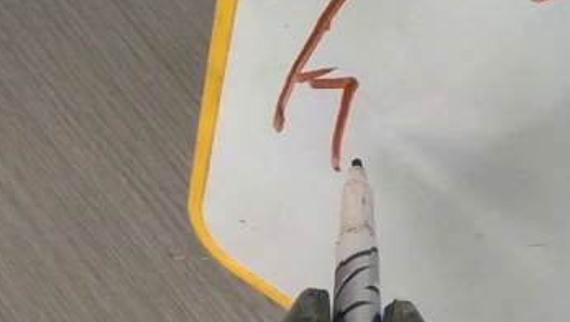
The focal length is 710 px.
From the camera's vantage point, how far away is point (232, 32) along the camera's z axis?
0.699 feet

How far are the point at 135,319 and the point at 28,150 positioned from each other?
3.44 inches

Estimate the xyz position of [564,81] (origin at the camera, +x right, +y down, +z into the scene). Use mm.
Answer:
(65, -19, 161)

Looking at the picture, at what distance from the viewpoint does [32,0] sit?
1.086 ft

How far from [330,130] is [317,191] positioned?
0.093 feet

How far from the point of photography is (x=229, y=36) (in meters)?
0.215

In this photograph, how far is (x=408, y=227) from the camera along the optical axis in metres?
0.217

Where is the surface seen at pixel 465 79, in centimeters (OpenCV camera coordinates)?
(4.6, -2.0, 17.6)

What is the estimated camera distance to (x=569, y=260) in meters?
0.188

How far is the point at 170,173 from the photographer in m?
0.314

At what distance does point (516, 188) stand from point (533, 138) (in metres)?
0.017

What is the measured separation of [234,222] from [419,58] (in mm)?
116

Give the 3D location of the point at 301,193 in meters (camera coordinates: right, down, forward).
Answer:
(0.006, 0.011, 0.239)

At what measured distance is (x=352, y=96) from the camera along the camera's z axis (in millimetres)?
201

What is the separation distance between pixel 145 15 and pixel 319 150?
0.135 meters

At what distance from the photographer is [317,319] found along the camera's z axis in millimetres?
125

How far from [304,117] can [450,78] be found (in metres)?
0.053

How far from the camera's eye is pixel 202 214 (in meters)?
0.278
